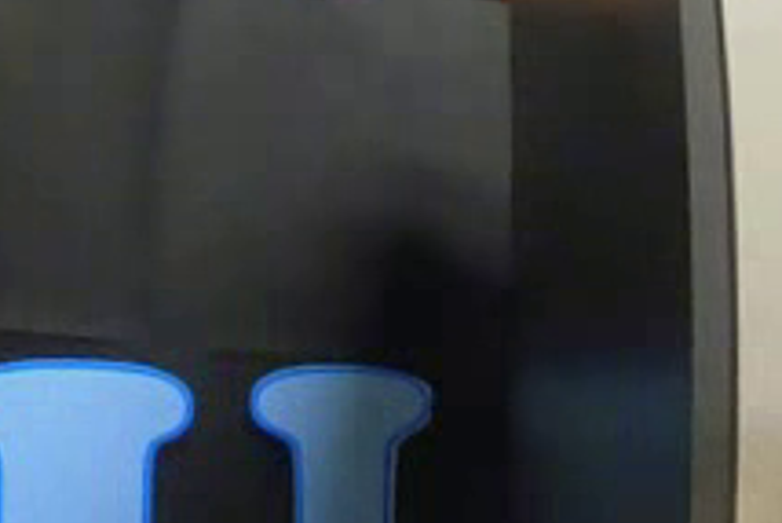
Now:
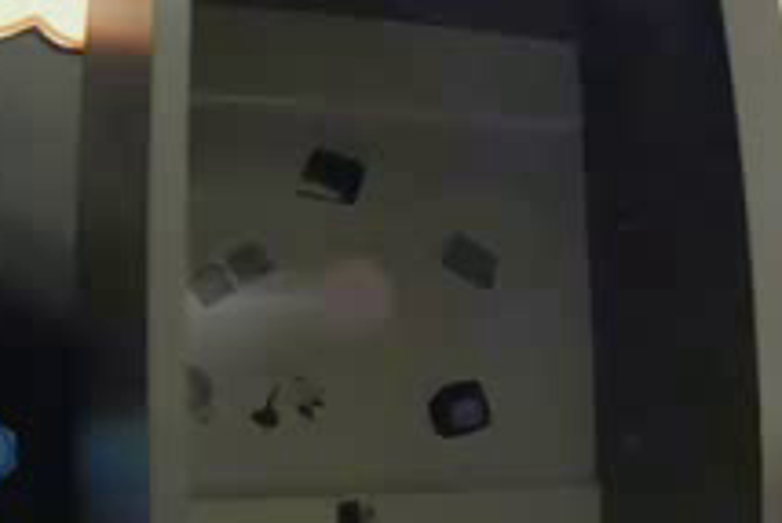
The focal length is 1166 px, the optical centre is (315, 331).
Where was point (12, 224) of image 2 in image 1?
[428, 170]
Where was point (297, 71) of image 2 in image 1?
hidden
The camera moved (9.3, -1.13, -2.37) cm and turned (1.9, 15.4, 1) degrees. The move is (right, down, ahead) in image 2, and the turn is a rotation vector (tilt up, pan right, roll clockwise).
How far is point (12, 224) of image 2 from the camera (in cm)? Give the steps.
Match in image 1: (428, 170)
Lens distortion: too large to triangulate
Depth ≈ 94.2 cm
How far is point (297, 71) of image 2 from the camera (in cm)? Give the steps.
Match in image 1: hidden, so can't triangulate
Depth ≈ 82.7 cm
